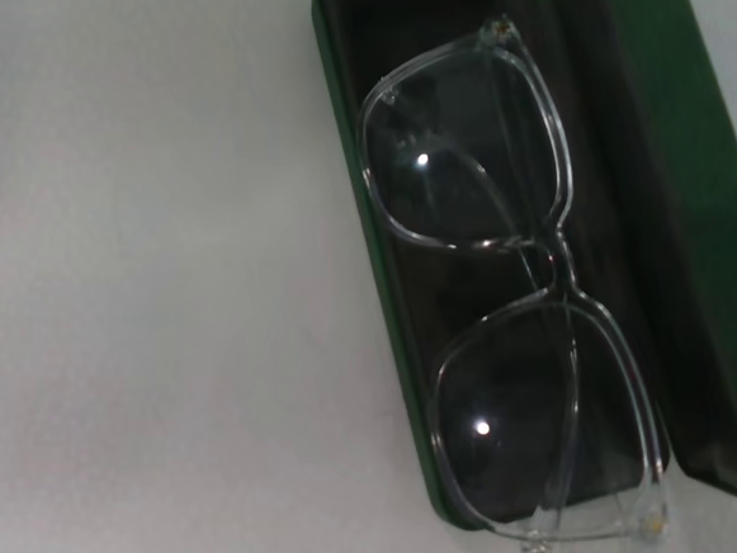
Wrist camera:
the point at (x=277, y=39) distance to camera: 237 millimeters.
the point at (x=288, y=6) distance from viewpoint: 240 millimeters.
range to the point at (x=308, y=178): 229 millimeters.
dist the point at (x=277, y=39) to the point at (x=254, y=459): 125 millimeters.
